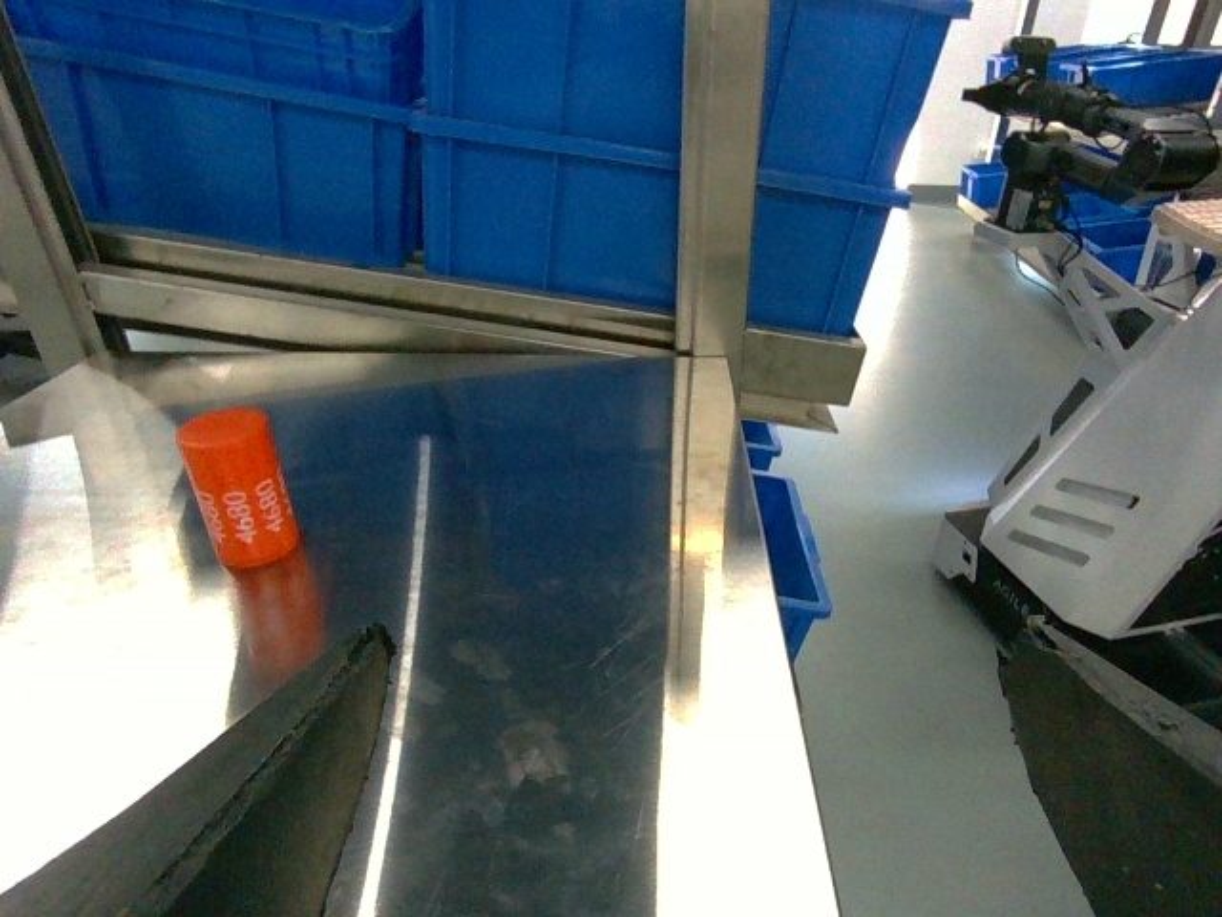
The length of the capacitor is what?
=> 3.7 in
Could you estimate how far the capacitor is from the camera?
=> 16.6 in
